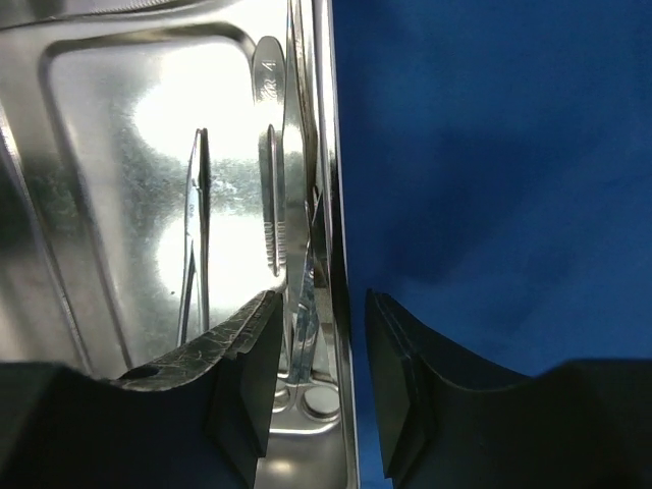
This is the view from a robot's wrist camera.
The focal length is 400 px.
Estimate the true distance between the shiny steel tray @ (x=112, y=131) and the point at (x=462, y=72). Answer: 0.136 m
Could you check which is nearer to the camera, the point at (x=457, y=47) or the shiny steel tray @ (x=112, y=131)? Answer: The point at (x=457, y=47)
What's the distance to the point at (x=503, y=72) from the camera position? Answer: 0.133 m
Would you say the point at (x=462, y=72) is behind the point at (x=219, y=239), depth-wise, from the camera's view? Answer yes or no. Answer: No
